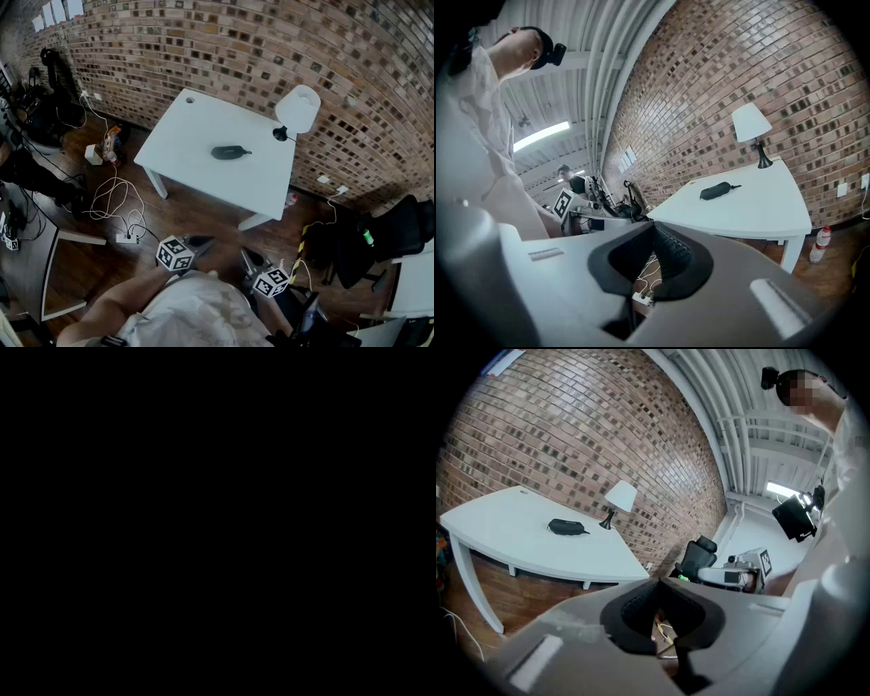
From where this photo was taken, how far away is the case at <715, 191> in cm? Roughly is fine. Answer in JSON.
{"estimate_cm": 46}

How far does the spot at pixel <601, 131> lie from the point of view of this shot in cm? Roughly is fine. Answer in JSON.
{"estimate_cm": 302}

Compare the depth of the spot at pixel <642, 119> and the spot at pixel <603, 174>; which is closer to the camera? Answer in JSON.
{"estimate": "spot at pixel <642, 119>"}

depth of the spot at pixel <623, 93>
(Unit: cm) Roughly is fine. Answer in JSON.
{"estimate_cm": 137}

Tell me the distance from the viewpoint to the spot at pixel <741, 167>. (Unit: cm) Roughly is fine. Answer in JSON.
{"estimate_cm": 63}

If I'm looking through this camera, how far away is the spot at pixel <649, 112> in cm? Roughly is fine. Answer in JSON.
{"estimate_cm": 113}

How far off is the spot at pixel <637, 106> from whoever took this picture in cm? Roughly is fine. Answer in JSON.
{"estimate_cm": 125}

